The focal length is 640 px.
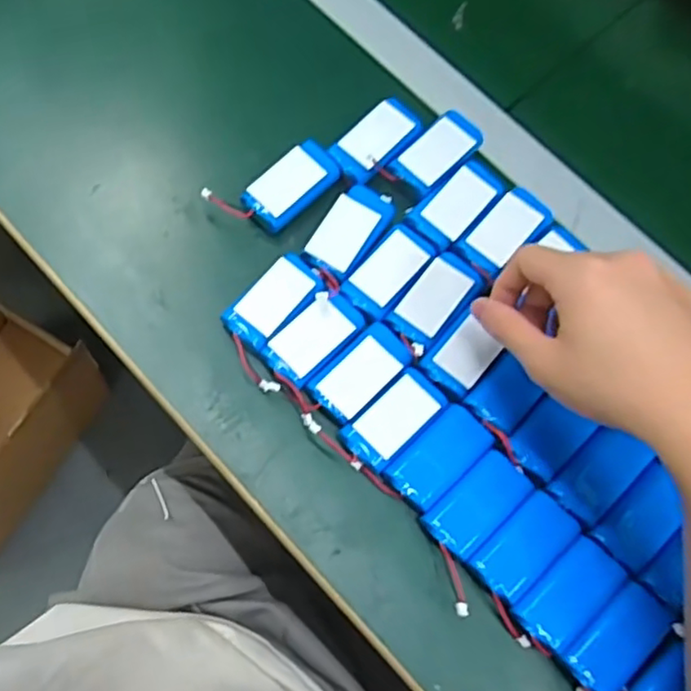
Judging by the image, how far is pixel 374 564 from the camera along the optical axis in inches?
16.17

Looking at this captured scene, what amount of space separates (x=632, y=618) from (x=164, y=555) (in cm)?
35.1

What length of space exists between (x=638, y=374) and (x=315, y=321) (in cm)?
18.5

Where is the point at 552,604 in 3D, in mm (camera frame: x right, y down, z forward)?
(119, 158, 403)

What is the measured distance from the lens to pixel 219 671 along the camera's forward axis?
1.399 ft

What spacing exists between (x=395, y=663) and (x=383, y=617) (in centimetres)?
2.8

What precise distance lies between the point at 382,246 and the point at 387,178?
55mm

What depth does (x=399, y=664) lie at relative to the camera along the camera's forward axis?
393 mm

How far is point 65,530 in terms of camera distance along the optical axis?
1.06 m

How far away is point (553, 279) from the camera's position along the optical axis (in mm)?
365

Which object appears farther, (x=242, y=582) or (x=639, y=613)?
(x=242, y=582)

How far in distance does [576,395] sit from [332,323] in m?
0.15

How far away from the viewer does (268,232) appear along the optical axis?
0.46 m

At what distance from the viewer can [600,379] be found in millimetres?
345

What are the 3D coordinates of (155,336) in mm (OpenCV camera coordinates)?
(-135, -5, 426)

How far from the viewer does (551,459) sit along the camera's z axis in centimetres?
43.0

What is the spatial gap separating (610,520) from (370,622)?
0.527ft

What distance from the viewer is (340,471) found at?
421 millimetres

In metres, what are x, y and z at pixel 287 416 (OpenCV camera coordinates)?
(-0.043, 0.050, 0.425)
